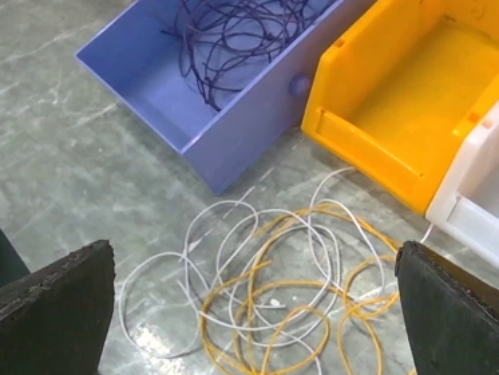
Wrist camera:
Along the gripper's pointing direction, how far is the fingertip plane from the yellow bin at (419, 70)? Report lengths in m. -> About 0.285 metres, forward only.
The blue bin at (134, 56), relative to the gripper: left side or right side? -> The answer is left.
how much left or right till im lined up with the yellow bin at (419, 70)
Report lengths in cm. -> Maybe 12.8 centimetres right.
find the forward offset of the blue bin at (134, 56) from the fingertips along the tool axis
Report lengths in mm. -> Around 339 millimetres forward.
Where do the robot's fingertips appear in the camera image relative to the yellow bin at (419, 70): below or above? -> In the camera image, the robot's fingertips are below the yellow bin at (419, 70).
